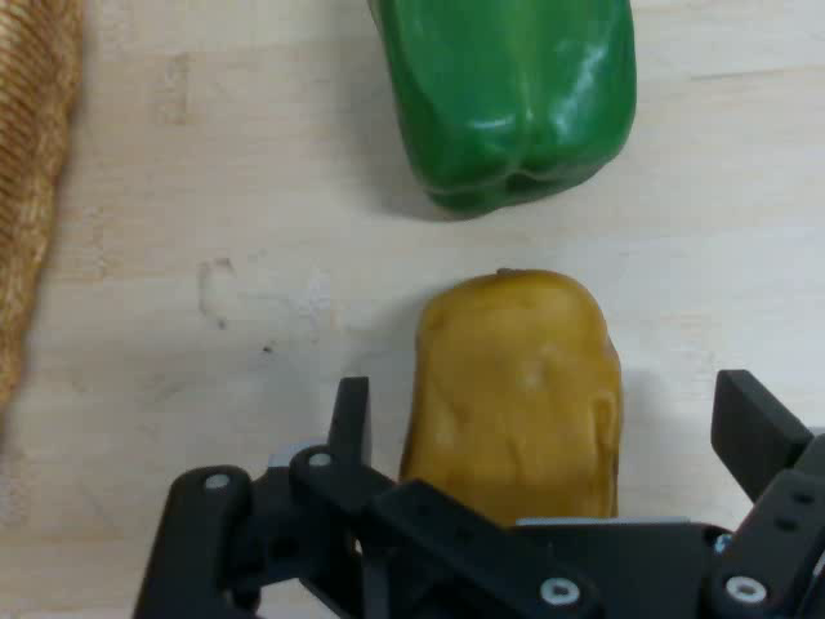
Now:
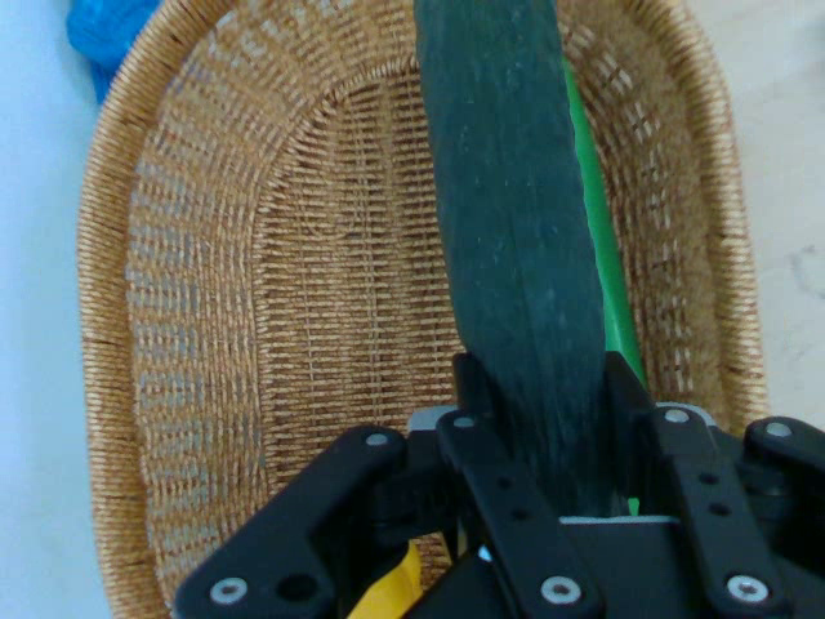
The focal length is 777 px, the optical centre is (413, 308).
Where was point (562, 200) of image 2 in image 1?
out of view
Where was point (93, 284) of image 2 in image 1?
out of view
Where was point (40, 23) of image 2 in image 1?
out of view
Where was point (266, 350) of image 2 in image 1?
out of view
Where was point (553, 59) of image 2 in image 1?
out of view
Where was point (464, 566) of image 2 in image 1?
on the gripper
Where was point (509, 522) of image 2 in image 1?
on the gripper
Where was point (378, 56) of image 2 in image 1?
out of view
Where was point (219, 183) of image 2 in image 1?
out of view
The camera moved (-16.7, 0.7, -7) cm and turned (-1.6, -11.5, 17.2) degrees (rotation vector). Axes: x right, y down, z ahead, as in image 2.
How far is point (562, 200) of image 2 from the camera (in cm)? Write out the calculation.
Same point in image 1: out of view, so can't triangulate
Estimated depth ≈ 17.9 cm
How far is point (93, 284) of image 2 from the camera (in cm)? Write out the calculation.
Same point in image 1: out of view, so can't triangulate
Estimated depth ≈ 31.8 cm
